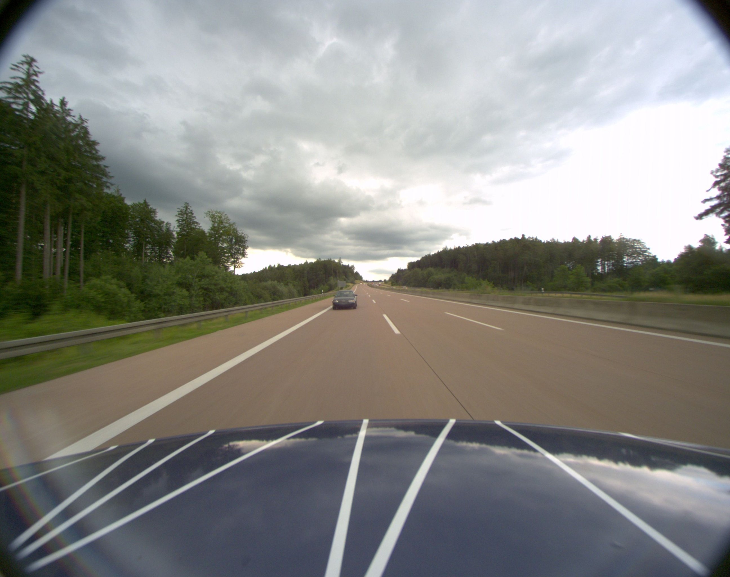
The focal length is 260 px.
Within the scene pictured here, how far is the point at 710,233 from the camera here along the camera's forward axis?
141ft

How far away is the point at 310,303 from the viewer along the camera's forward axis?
27.5 meters

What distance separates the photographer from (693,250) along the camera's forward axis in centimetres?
4487

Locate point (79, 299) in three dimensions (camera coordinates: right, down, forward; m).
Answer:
(-34.28, 0.95, 30.62)

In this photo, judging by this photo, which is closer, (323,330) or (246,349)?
(246,349)

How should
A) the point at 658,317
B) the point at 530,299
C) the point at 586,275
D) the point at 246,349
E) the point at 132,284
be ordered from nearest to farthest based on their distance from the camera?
the point at 246,349
the point at 658,317
the point at 530,299
the point at 132,284
the point at 586,275

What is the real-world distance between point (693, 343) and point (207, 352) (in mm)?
12963

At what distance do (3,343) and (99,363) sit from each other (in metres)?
4.38

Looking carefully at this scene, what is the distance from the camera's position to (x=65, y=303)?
103 feet

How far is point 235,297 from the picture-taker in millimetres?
66051

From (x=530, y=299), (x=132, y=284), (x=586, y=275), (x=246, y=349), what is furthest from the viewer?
(x=586, y=275)

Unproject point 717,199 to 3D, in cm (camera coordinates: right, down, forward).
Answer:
(7152, -1871, 5223)

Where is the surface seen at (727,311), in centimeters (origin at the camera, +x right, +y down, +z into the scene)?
(941, 52, 668)

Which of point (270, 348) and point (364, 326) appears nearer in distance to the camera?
point (270, 348)

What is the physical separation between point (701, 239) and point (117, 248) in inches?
5330

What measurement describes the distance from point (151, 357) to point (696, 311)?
49.3 ft

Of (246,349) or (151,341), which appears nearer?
(246,349)

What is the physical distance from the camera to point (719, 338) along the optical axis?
6.60 meters

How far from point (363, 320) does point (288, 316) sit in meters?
5.36

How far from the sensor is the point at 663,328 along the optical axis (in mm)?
7912

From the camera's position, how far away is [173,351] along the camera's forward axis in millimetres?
7342

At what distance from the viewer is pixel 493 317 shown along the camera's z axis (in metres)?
13.0

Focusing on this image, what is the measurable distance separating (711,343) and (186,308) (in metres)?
59.3
